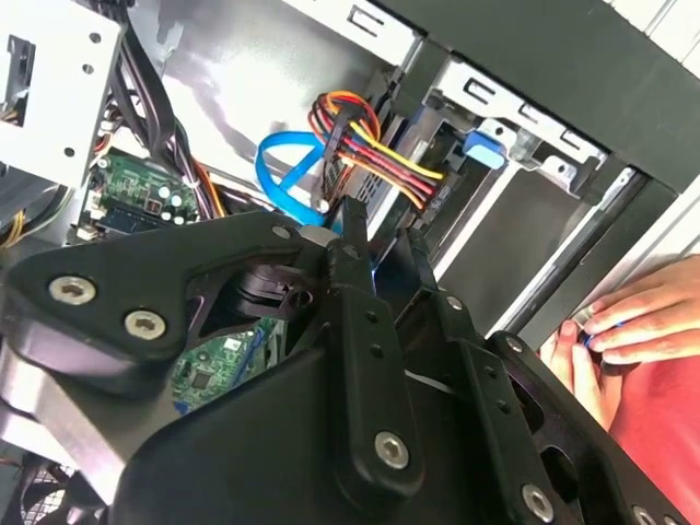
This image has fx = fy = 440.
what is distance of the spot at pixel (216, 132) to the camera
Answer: 31 centimetres
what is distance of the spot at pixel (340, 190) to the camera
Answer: 27 centimetres
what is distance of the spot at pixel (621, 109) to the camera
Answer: 16 centimetres
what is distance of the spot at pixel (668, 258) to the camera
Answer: 44 centimetres
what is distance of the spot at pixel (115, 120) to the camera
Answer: 26 centimetres
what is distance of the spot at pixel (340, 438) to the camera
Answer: 7 centimetres
